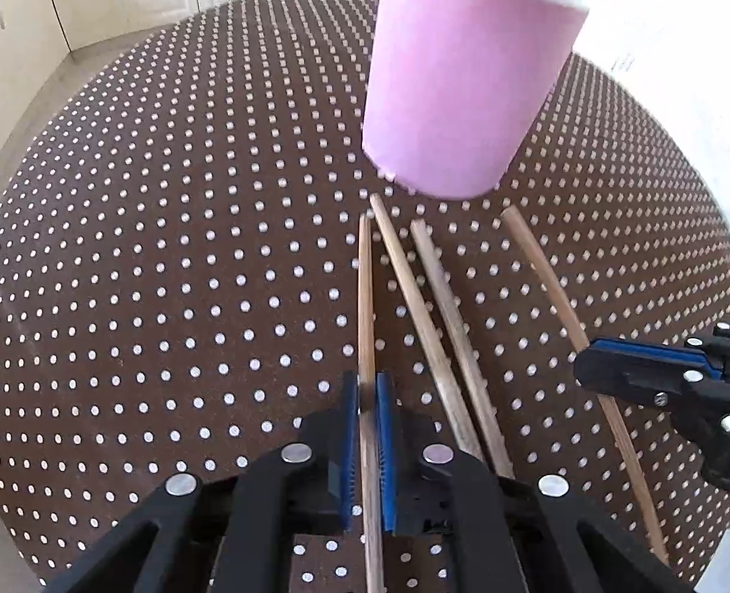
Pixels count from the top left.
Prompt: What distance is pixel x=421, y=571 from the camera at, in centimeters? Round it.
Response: 11 centimeters.

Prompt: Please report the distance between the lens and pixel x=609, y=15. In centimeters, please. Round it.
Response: 31 centimeters.

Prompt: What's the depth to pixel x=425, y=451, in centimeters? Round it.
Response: 8 centimeters.

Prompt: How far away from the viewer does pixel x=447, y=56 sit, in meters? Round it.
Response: 0.11 meters.

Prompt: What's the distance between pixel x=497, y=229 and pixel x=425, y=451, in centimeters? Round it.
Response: 12 centimeters.

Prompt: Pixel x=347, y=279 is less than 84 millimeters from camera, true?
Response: No.

